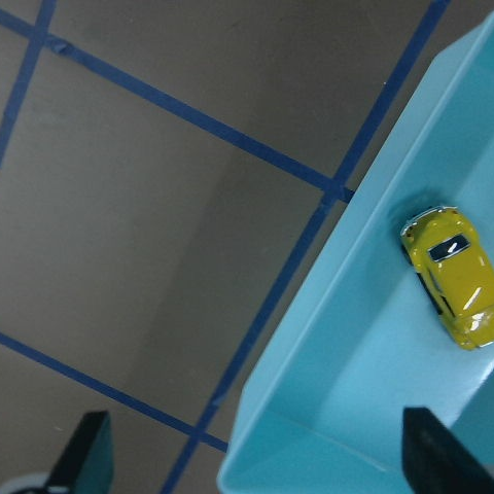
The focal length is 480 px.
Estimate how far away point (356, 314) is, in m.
0.37
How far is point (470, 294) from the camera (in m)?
0.32
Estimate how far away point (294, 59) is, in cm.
32.6
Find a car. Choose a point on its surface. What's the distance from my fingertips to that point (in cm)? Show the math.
Where the fingertips would meet: at (254, 422), depth ≈ 16.0 cm
Car: at (448, 257), depth ≈ 31.6 cm
Ahead = object depth - fingertip depth = 31.6 - 16.0 = 15.6 cm
Right of the fingertips ≈ 13.9 cm
Down from the fingertips ≈ -5.1 cm
Distance = √(ahead² + right² + down²) = √(15.6² + 13.9² + (-5.1)²) = 21.5 cm
